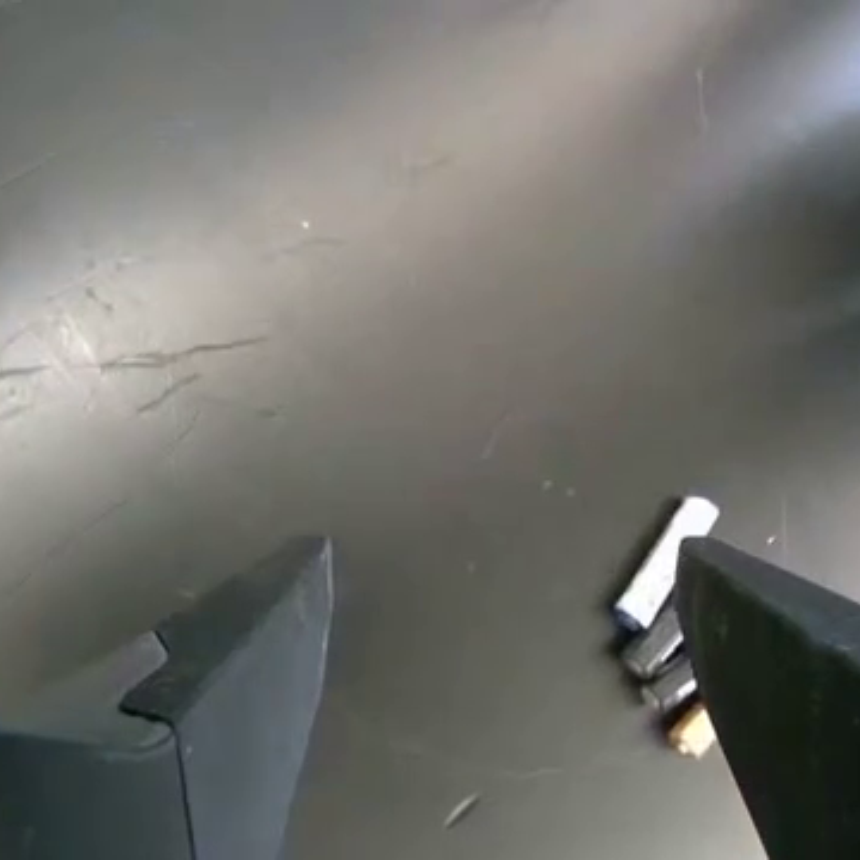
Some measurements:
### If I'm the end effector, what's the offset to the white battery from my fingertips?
right 0.052 m / down 0.057 m / forward 0.091 m

